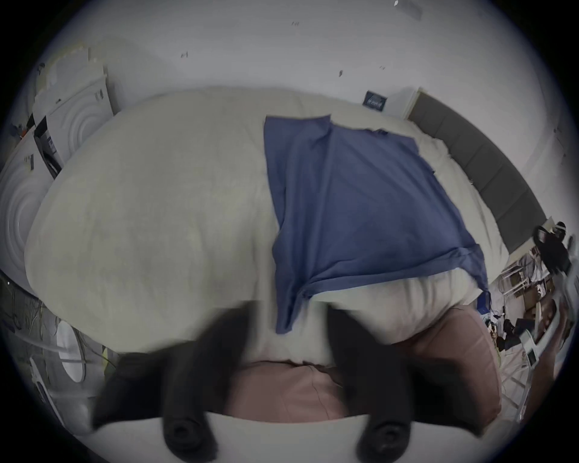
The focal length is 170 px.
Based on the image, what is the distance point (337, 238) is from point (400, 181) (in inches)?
10.51

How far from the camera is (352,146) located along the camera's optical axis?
0.387m

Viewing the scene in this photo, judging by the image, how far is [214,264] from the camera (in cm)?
19.6

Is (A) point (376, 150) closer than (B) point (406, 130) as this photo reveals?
Yes

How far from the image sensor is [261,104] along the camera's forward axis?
502 mm

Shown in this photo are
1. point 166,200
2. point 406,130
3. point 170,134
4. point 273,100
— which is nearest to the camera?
point 166,200

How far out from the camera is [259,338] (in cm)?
16.3

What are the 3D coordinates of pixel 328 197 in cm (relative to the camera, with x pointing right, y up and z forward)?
(6.5, 5.8, 27.7)

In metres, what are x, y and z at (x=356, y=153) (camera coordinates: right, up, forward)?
(0.164, 0.193, 0.371)

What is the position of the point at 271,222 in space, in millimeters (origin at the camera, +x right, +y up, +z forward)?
(-26, 14, 240)

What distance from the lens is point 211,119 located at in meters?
0.394

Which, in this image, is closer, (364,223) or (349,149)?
(364,223)

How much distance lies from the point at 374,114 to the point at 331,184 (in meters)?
0.807

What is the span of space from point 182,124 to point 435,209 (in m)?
0.727

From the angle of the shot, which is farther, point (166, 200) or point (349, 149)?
point (349, 149)

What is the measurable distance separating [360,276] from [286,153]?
271 millimetres

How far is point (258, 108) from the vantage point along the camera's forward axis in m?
0.475

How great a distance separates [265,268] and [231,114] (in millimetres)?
488

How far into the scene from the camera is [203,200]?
0.242 m

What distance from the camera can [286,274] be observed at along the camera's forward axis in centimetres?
19.8

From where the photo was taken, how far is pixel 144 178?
0.248 meters

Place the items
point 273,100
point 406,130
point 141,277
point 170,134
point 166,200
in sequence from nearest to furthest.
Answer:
point 141,277
point 166,200
point 170,134
point 273,100
point 406,130

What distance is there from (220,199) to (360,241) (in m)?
0.224
